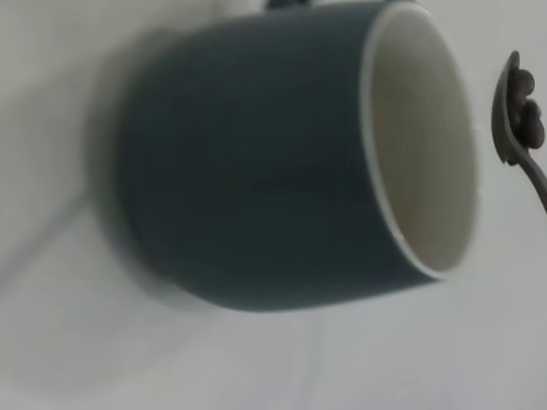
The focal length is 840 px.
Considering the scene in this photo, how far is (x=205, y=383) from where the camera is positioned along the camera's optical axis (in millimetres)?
290

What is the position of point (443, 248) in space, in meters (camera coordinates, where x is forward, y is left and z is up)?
(0.258, -0.053, -0.013)

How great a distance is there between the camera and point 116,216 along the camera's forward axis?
264mm

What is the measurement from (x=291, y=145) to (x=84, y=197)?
71mm

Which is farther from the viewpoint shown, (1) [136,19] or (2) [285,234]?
(1) [136,19]

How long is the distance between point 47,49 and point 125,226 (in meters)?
0.058

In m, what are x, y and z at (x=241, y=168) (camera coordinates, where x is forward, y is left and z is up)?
(0.230, 0.009, 0.010)

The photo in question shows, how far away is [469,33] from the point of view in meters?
0.535

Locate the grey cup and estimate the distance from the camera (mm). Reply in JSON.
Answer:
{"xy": [256, 160], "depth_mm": 227}

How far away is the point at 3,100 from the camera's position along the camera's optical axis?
0.236m

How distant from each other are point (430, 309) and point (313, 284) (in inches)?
8.41

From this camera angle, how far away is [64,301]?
245 millimetres

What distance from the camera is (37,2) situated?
24.8cm

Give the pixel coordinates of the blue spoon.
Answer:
(543, 181)

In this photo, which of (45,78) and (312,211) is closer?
(312,211)

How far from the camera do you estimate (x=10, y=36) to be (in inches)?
9.43

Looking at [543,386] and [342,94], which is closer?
[342,94]

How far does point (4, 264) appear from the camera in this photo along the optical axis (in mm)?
231
